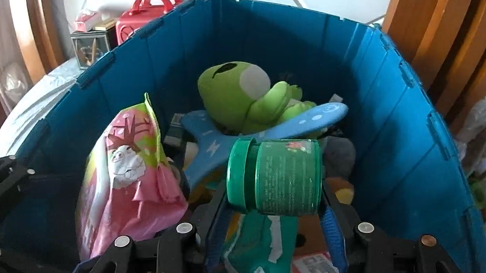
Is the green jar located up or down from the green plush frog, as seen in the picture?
down

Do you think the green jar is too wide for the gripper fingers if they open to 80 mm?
No

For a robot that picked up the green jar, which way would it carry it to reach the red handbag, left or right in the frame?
left

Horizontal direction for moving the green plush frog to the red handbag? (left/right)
left

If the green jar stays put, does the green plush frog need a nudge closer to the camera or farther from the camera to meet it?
closer

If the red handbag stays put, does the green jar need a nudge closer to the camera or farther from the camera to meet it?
farther

